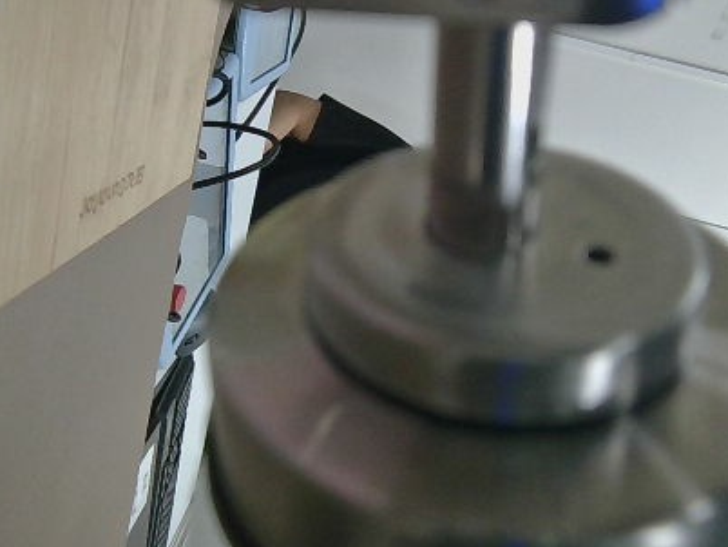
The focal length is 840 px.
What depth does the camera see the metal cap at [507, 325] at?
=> about 4.9 in
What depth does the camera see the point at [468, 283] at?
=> about 5.2 in
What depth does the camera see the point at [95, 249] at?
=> about 17.2 in
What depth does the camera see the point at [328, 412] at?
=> about 5.1 in
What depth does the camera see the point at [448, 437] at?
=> about 4.9 in
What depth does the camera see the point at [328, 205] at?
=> about 6.1 in
